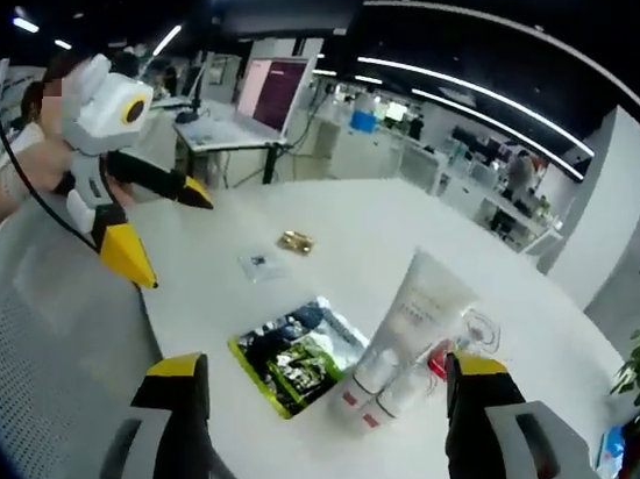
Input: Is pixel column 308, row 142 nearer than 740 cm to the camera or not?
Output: yes
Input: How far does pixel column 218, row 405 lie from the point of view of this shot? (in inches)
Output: I'd say 7.7 in.
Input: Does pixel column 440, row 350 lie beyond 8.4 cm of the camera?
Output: yes
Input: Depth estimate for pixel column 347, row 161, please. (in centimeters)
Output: Approximately 292.0 cm.
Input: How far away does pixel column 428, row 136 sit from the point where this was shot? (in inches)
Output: Estimated at 176.2 in.
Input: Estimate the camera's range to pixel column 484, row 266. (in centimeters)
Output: Estimated at 62.4 cm.
